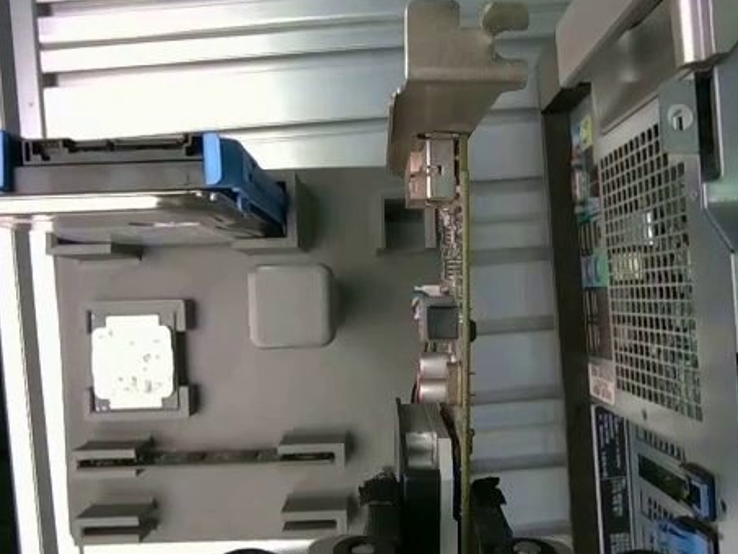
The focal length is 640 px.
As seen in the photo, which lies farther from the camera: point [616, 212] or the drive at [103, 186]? That would be point [616, 212].
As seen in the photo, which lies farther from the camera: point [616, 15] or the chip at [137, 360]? That would be the chip at [137, 360].
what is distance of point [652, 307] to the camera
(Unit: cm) 25.6 cm, roughly.
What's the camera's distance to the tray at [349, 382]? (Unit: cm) About 36.1 cm.
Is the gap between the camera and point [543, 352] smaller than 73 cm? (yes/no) yes
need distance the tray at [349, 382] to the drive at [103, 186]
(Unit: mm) Around 186 mm.
